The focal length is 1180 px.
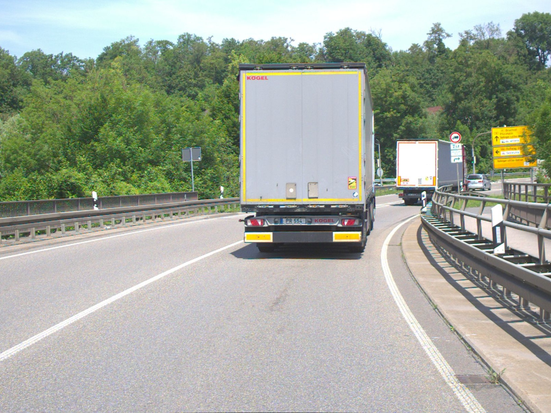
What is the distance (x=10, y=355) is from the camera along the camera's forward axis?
1052cm

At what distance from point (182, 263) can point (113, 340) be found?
10561 millimetres

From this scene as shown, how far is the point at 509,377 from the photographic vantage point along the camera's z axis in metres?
9.28

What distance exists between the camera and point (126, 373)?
32.0 ft

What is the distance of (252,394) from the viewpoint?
28.5 ft

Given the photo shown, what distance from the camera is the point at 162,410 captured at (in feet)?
26.5

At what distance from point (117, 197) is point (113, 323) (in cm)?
2839

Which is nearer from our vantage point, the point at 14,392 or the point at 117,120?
the point at 14,392

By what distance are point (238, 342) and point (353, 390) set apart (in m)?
2.76

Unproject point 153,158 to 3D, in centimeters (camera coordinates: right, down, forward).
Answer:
(-580, -224, 5598)

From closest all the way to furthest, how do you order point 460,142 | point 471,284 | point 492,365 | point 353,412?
point 353,412
point 492,365
point 471,284
point 460,142

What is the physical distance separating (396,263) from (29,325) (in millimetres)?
11200

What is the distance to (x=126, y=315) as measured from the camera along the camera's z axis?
14.0m

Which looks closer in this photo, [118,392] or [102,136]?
[118,392]

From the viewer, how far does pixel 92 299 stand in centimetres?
1561

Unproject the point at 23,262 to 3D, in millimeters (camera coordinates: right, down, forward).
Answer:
(-4819, 1057, 22510)

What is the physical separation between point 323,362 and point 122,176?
4146 cm

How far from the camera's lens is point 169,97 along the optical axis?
60.0 m

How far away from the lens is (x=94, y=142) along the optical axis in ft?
187

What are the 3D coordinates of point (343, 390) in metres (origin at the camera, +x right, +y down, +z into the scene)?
(0.52, 1.40, 9.07)

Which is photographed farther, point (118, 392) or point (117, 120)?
point (117, 120)

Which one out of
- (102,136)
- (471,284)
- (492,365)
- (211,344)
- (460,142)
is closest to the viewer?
(492,365)

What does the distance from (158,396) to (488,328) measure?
465cm
